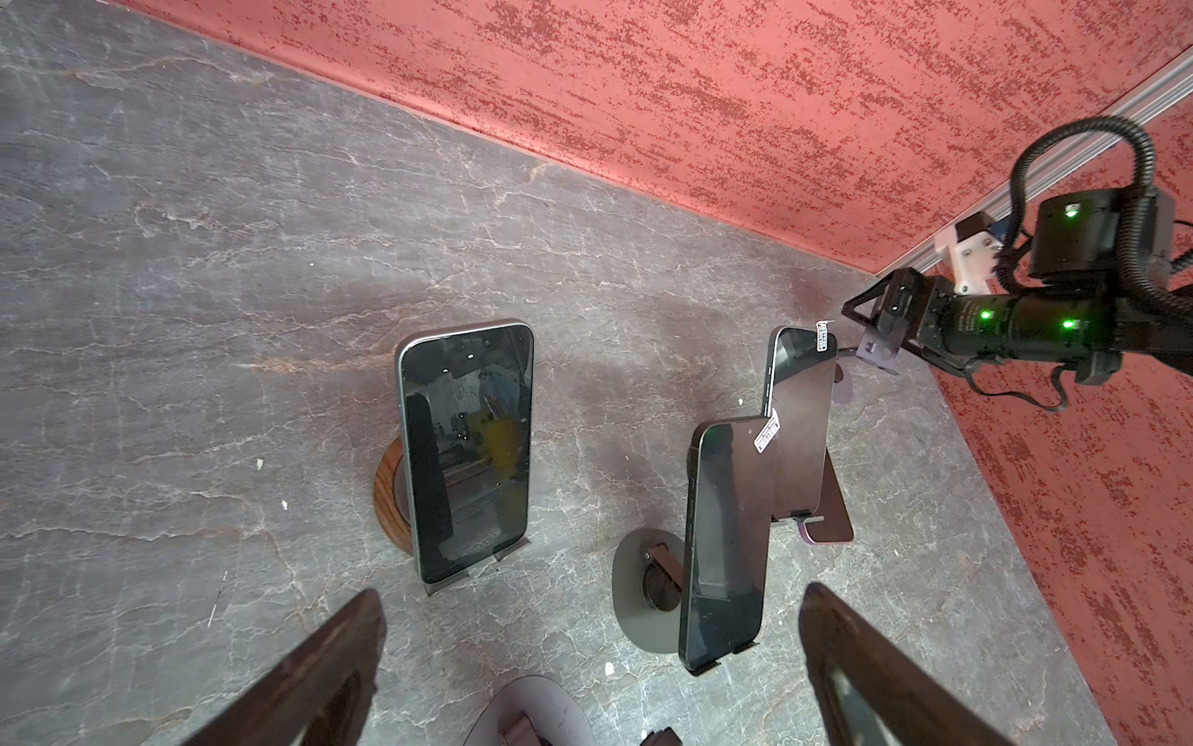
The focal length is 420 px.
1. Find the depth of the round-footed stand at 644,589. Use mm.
Around 326 mm.
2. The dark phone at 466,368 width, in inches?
Just about 2.8 in.
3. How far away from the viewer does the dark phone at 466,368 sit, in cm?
20.8 cm.
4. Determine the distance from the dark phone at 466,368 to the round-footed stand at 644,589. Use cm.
Around 22.3 cm, point to point.
